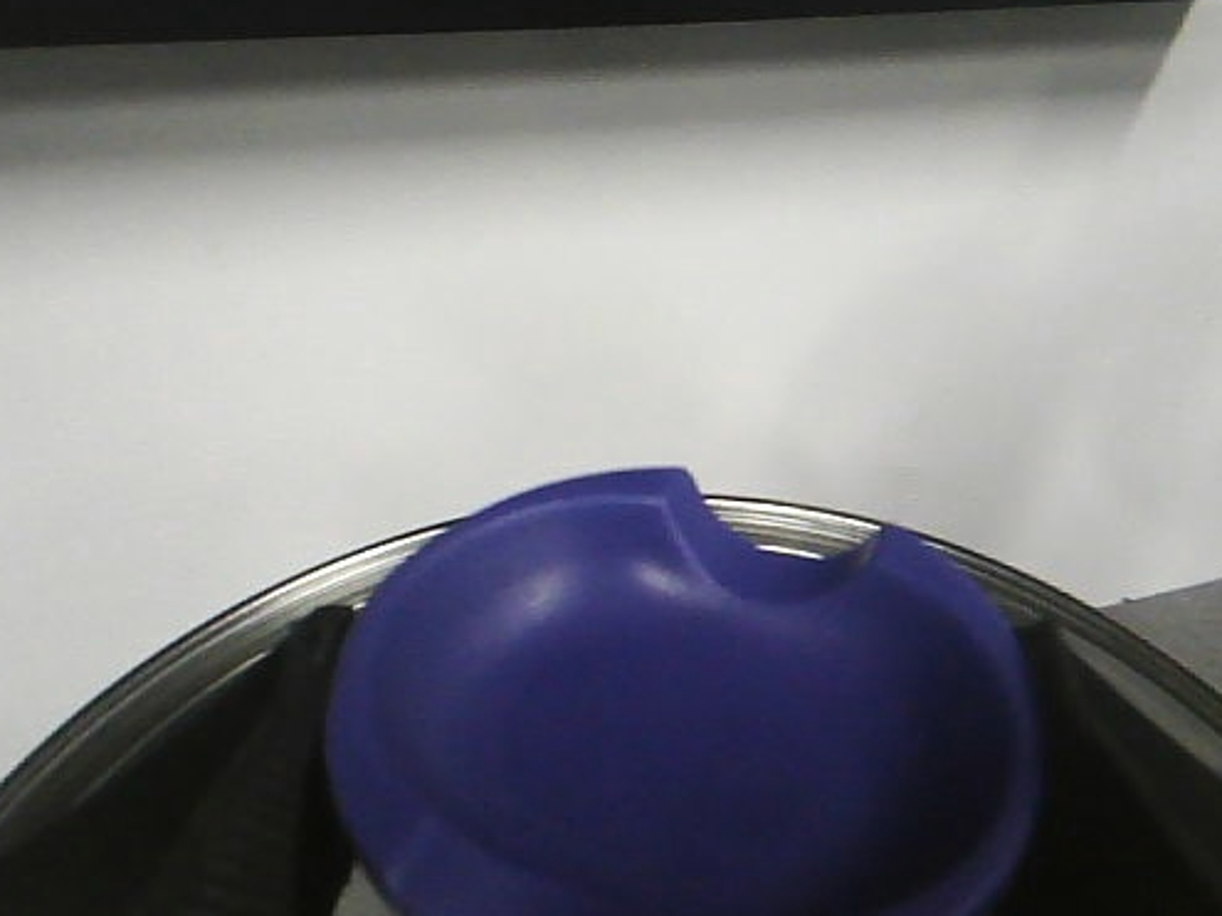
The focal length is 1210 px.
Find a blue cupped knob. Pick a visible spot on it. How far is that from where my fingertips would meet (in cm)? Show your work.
Where the fingertips would meet: pixel (678, 699), depth ~ 11.6 cm
Blue cupped knob: pixel (657, 754), depth ~ 10.6 cm
Forward = object depth - fingertip depth = 10.6 - 11.6 = -1.0 cm
Right of the fingertips ~ -0.2 cm
Down from the fingertips ~ 0.2 cm
Total distance = sqrt(forward**2 + right**2 + down**2) = sqrt((-1.0)**2 + (-0.2)**2 + 0.2**2) = 1.0 cm
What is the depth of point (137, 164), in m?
0.367
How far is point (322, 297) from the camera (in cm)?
40.3
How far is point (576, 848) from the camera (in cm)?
9.9
